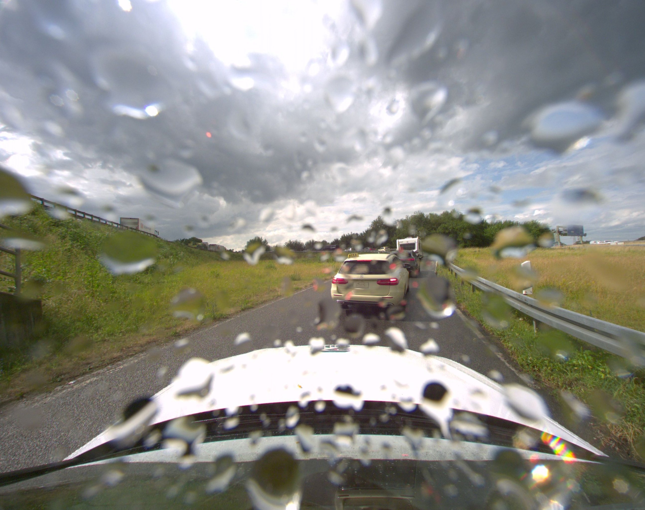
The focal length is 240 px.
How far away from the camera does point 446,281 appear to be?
9.80 meters

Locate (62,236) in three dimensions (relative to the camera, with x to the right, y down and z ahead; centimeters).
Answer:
(-1328, -86, 1211)

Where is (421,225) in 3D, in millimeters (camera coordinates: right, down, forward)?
(27128, -7850, 69282)

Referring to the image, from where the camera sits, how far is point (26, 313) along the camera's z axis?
172 inches

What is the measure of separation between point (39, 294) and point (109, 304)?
1.99m

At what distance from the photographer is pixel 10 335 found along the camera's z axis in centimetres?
412

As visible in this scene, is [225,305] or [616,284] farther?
[616,284]

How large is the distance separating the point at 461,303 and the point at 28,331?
364 inches

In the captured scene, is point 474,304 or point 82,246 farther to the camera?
point 82,246

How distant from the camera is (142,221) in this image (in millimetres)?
41121

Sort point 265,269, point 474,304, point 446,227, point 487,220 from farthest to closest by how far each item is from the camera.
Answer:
point 487,220 → point 446,227 → point 265,269 → point 474,304

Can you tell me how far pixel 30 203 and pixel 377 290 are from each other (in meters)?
21.4

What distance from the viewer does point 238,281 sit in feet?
45.1

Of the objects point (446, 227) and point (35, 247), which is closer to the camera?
point (35, 247)

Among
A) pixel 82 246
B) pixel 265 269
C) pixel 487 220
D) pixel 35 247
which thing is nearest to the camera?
pixel 35 247

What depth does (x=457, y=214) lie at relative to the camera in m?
68.5

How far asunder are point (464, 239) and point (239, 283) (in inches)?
2493

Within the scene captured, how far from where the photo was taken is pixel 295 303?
7464mm

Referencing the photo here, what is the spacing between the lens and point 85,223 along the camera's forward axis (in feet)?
66.9

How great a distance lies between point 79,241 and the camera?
42.2ft

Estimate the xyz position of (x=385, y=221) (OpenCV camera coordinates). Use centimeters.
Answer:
(1912, -1032, 7878)

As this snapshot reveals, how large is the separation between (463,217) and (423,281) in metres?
66.1

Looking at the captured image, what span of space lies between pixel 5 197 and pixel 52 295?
12420 millimetres
